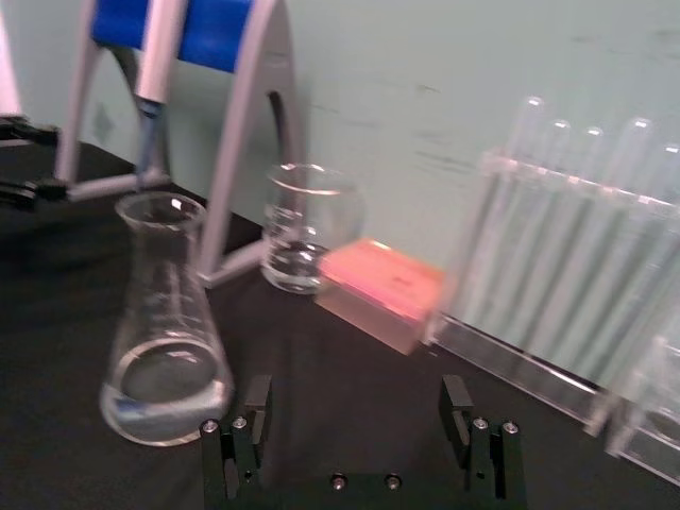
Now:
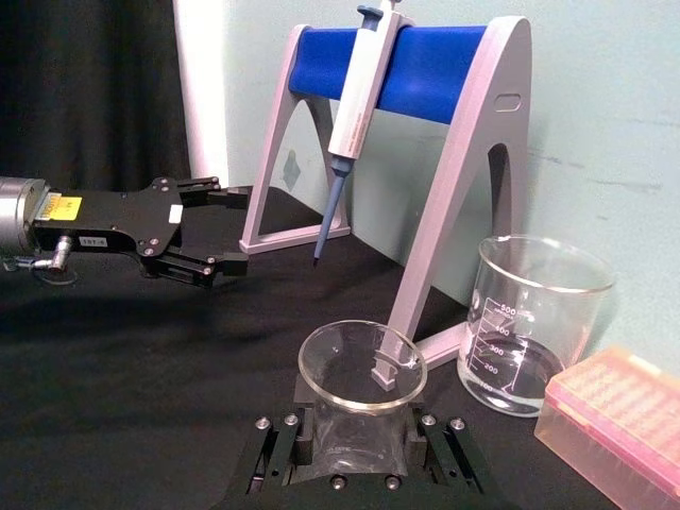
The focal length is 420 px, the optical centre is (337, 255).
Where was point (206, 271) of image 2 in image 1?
[26, 194]
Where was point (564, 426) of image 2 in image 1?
[334, 291]
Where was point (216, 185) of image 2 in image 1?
[21, 120]
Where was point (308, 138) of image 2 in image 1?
[118, 91]
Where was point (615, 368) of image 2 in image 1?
[363, 248]
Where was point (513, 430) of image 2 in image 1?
[302, 302]
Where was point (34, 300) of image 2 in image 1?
out of view
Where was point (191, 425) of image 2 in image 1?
[29, 333]
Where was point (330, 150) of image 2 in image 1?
[138, 94]
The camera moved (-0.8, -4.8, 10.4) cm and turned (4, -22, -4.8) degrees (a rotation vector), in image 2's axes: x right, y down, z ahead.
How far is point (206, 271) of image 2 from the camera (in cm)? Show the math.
In image 1: (26, 194)
Lens distortion: small
With the camera's turn undone = (26, 194) rotated by (-4, 22, 4.8) degrees = (233, 216)
Disparity in y = 216 - 271 = -55 px
Pixels from centre = 216 - 255 = -39 px
Depth = (focal length * move down - pixels from centre * move ahead) / disparity = (420 * (-4.8) - (-39) * 10.4) / (-55) = (-2016 - (-405.6)) / (-55) = -1610.4 / (-55) = 29.3 cm
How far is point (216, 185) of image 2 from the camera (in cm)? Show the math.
In image 1: (21, 120)
Lens distortion: small
With the camera's turn undone = (21, 120) rotated by (-4, 22, 4.8) degrees = (236, 157)
Disparity in y = 157 - 185 = -28 px
Pixels from centre = 157 - 255 = -98 px
Depth = (focal length * move down - pixels from centre * move ahead) / disparity = (420 * (-4.8) - (-98) * 10.4) / (-28) = (-2016 - (-1019.2)) / (-28) = -996.8 / (-28) = 35.6 cm
